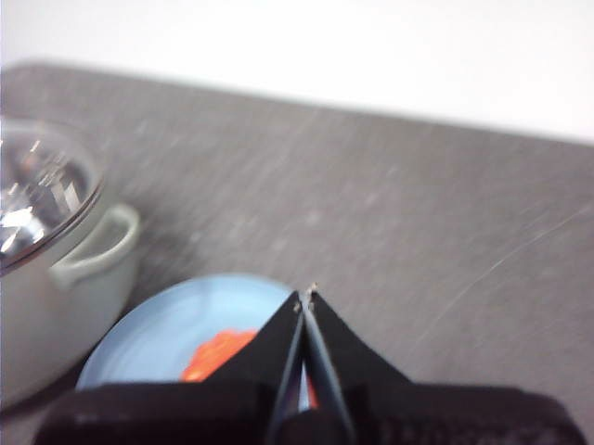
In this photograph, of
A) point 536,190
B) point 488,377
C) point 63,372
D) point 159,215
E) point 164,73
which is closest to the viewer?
point 63,372

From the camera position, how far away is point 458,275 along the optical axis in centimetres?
45.2

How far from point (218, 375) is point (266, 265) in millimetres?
379

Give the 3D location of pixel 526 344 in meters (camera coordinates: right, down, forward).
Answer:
(0.204, 0.113, 0.385)

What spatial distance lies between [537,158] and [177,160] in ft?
1.807

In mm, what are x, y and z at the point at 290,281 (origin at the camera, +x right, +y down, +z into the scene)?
(-15, 64, 443)

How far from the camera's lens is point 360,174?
0.607m

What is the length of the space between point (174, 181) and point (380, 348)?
365 millimetres

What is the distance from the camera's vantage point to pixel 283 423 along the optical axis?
0.264 feet

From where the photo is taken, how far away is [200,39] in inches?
31.66

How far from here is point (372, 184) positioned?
0.588 metres

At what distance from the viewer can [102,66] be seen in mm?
903

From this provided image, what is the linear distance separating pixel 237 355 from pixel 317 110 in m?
0.723

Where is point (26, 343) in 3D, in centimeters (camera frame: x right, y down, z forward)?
(-19.3, 8.5, 29.1)

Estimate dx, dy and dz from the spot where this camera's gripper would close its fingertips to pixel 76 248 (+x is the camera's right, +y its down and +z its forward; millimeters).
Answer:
(-163, -6, 167)

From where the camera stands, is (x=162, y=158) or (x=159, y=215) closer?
(x=159, y=215)

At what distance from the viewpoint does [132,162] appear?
2.038 feet

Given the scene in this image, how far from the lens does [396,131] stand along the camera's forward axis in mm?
714

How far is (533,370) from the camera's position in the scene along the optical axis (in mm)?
365

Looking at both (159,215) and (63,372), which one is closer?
(63,372)

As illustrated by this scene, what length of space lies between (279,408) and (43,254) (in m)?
0.261

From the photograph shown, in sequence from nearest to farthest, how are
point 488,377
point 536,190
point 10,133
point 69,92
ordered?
point 488,377 < point 10,133 < point 536,190 < point 69,92

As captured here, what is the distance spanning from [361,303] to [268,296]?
0.094 meters

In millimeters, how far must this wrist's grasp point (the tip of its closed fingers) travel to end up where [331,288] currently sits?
306

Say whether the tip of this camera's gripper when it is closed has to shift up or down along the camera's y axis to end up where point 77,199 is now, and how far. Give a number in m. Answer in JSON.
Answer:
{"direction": "up", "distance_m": 0.046}

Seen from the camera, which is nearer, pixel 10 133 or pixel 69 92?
pixel 10 133

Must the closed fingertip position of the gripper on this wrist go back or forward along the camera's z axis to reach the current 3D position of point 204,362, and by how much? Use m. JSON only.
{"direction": "forward", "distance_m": 0.169}
